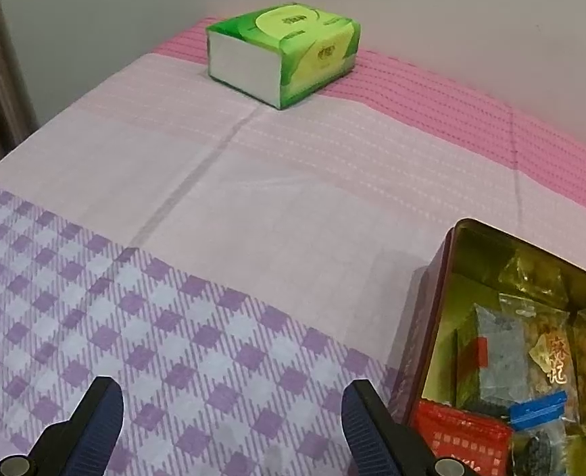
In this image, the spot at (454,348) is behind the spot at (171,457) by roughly 6.2 cm.
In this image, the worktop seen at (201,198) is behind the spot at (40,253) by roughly 4.8 cm.
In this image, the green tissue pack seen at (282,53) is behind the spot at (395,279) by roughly 7.6 cm.
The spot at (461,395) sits 20.6 cm from the camera.
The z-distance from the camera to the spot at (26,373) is 18.9 cm.
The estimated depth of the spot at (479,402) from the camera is 19.1 cm.
